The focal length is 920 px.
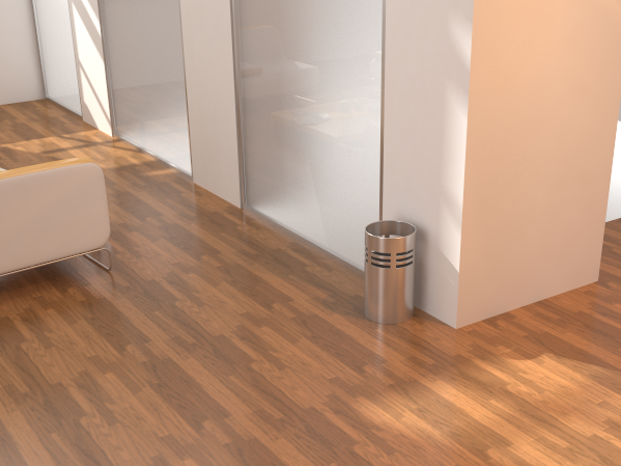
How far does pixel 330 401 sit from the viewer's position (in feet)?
12.5

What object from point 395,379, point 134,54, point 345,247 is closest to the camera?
point 395,379

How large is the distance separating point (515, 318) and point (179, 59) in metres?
3.17

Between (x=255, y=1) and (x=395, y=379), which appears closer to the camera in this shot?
(x=395, y=379)

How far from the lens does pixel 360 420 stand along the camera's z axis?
3.67 m

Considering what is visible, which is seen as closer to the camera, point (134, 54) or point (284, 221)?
point (284, 221)

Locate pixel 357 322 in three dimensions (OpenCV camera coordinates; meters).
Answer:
(0.23, 0.44, 4.50)

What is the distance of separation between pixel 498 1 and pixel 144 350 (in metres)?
2.20

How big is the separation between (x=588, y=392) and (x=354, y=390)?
989 mm

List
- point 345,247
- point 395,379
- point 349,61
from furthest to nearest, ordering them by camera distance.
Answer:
point 345,247 → point 349,61 → point 395,379

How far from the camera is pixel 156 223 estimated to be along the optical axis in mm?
5871

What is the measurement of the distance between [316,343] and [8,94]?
5.94 m

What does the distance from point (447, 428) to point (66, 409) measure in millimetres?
1568

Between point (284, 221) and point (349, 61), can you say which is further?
point (284, 221)

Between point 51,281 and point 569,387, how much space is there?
2.80 m

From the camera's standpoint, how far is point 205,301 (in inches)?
187

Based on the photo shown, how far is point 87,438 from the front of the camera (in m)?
3.58

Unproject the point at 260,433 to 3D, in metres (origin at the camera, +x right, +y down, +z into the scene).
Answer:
(-0.20, 0.79, 3.59)

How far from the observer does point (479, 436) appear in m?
3.55

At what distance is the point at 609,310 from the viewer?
4.57m

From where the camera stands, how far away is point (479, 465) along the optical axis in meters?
3.37

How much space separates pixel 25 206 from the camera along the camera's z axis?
15.4 feet

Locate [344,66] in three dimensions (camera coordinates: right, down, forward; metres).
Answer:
(0.18, -0.85, 4.80)
